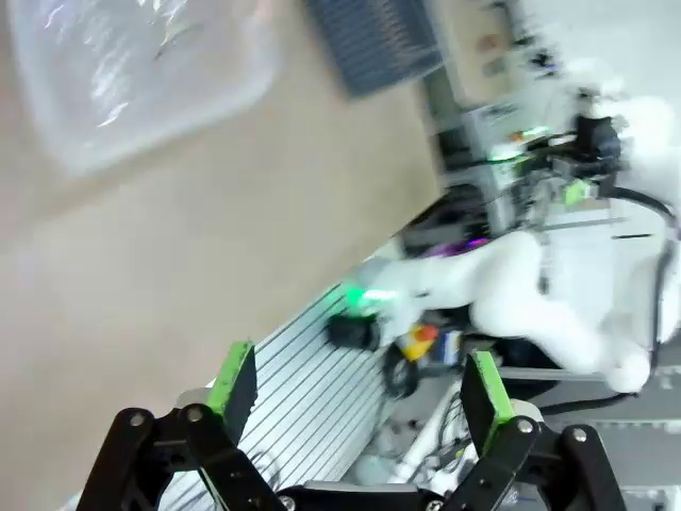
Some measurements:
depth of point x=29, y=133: 30.1 cm.
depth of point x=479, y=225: 205.6 cm.
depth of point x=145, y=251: 41.1 cm.
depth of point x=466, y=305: 80.4 cm.
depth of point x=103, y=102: 36.6 cm.
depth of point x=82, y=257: 35.4 cm.
